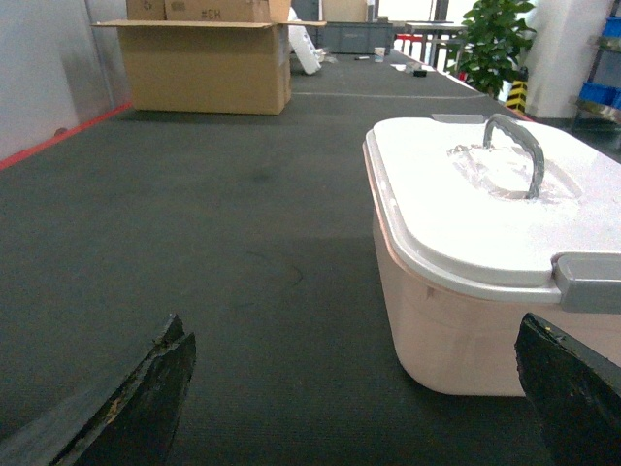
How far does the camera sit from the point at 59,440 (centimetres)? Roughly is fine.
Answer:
about 6 cm
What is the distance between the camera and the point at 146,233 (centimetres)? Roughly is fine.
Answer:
about 57 cm
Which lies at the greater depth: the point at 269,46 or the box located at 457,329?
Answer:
the point at 269,46
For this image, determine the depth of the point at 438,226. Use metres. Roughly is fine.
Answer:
about 0.26 m
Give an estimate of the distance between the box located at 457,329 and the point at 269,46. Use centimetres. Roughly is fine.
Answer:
about 104 cm
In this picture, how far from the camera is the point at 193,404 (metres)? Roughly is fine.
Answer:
about 0.33 m
